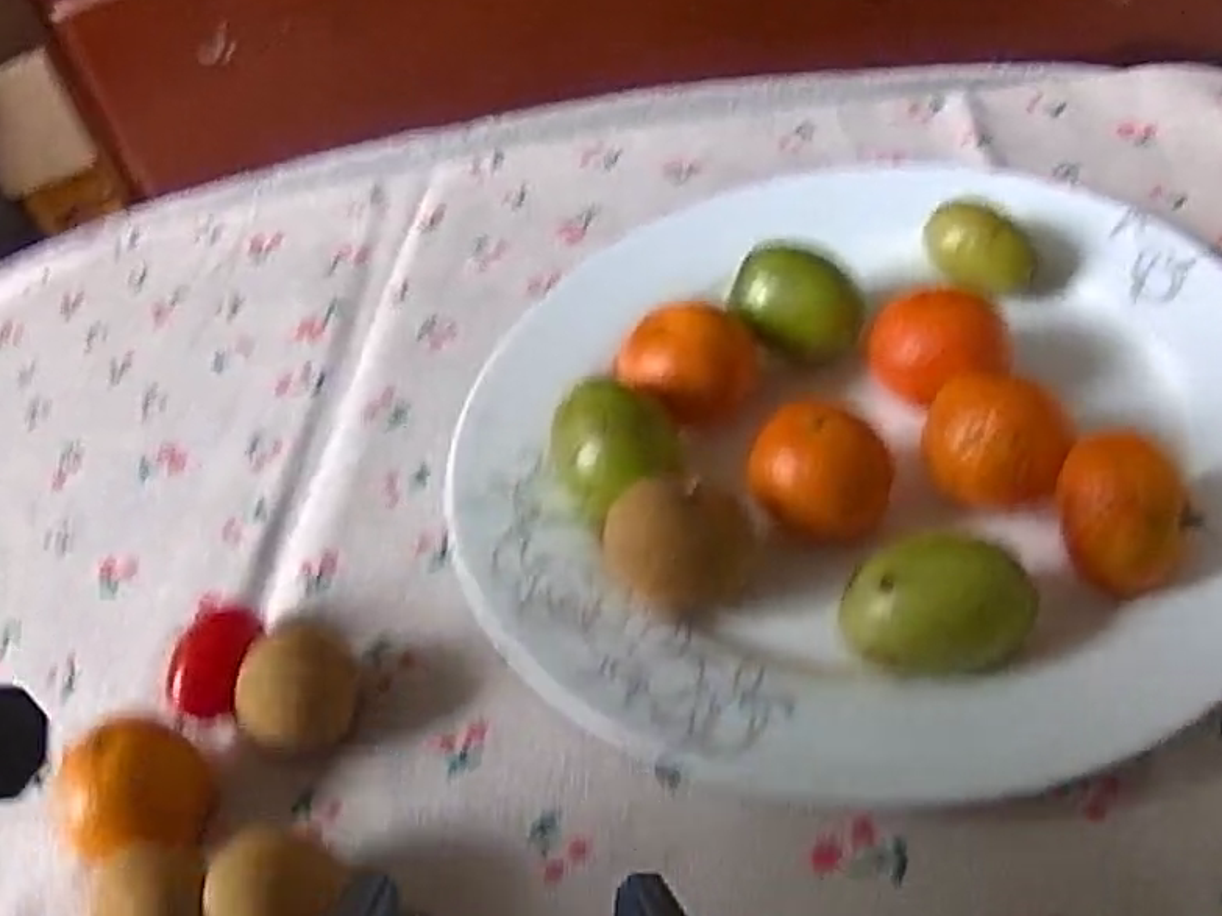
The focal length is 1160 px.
Prompt: Confirm or deny: the brown fruit at (681, 539) is wider than 6 cm.
Response: no

Prompt: Checking: how far is the brown fruit at (681, 539) from my camera right now, in centimeters? Digits only.
Response: 22.3

Prompt: What depth would a depth sensor at the camera report for the orange fruit at (820, 468), in centimeters? Digits only.
Response: 22.6

Prompt: Distance of the white plate at (1140, 326) from the lens, in centimeters? Digits only.
Response: 24.9

